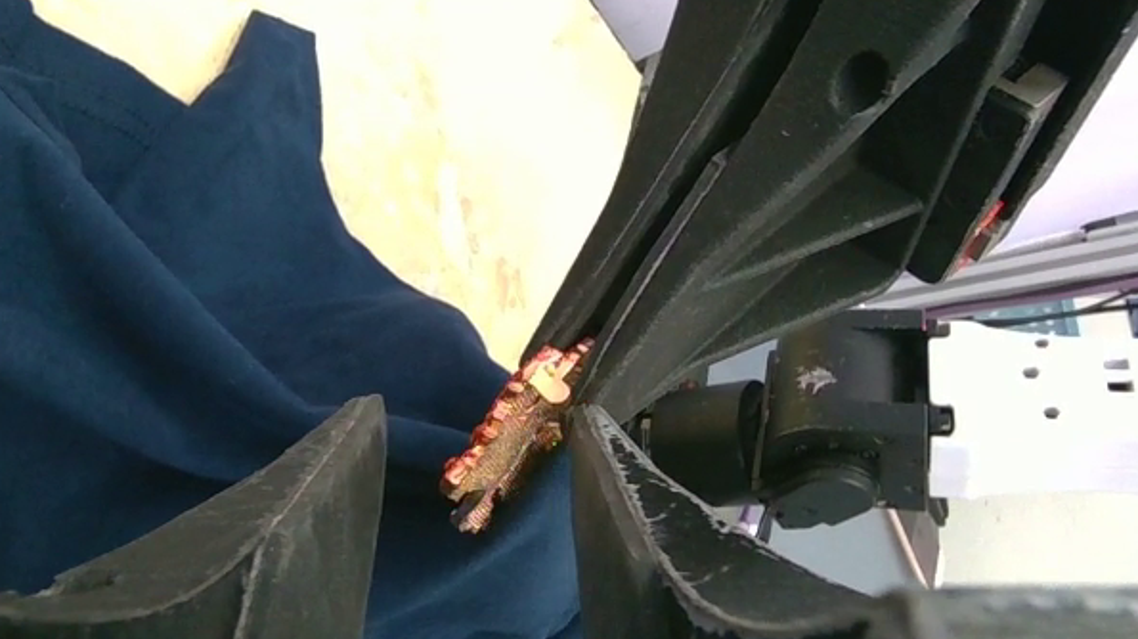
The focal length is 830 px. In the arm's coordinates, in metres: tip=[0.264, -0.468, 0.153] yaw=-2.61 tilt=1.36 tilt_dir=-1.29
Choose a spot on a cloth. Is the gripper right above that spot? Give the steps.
Cloth: pixel (48, 301)
Going straight down, the gripper lands at: (476, 417)
Offset right in the image ≈ -0.044 m
Offset up in the image ≈ 0.033 m
Image right, in the arm's axes = (cos(yaw), sin(yaw)) = (cos(-2.61), sin(-2.61)) = (-0.862, -0.507)
Image up, in the arm's axes = (-sin(yaw), cos(yaw)) = (0.507, -0.862)
Move = offset right · image right + offset up · image up = -0.044 · (-0.862, -0.507) + 0.033 · (0.507, -0.862) = (0.055, -0.006) m
Goal = tip + move = (0.264, -0.468) + (0.055, -0.006) = (0.319, -0.474) m
Distance to move = √(0.055² + (-0.006)²) = 0.055 m
Lined up (within 0.02 m)? 0.055 ≥ 0.02, so no
